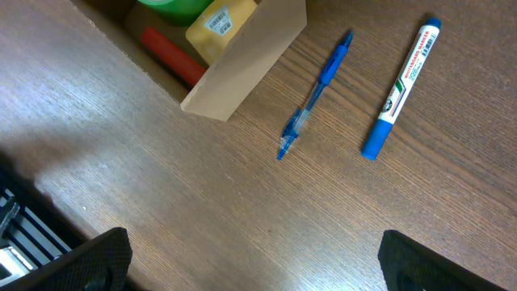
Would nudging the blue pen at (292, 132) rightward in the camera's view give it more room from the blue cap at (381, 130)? no
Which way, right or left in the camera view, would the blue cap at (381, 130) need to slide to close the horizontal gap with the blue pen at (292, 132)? left
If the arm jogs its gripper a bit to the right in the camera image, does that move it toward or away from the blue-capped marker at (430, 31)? toward
